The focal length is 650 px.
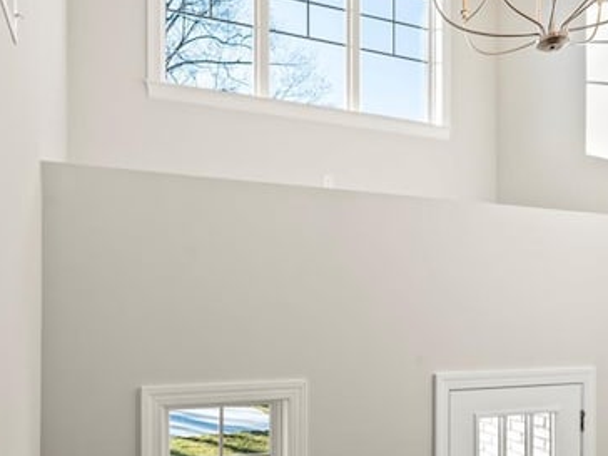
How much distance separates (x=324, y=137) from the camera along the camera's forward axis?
451 cm

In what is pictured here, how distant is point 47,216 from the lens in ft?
8.21

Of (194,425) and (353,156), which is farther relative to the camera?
(353,156)

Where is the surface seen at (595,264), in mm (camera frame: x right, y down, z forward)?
(1661, 213, 3805)

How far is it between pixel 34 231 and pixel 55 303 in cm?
41

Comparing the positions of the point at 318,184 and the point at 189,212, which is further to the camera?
the point at 318,184

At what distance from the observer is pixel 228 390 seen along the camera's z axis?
2749 millimetres

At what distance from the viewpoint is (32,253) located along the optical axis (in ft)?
6.98

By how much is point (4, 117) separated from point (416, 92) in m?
3.94

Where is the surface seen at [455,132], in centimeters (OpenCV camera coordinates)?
(114, -71, 503)

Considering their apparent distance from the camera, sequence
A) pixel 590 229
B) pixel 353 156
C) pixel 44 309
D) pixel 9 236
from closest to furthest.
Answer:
pixel 9 236
pixel 44 309
pixel 590 229
pixel 353 156

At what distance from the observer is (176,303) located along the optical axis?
2692 millimetres

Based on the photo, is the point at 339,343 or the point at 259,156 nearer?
the point at 339,343

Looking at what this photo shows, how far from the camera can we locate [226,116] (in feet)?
13.8

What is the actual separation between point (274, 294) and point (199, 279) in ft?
1.16

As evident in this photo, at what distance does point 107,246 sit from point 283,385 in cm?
97

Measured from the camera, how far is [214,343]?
2.75 meters

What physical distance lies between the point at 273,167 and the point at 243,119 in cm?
37

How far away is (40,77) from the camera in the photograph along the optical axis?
220 cm

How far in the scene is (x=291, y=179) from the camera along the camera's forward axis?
4.36 metres

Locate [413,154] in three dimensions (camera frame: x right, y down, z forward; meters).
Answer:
(0.80, -0.53, 4.86)

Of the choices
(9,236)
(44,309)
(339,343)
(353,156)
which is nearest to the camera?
(9,236)

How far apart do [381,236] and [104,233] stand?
1315 millimetres
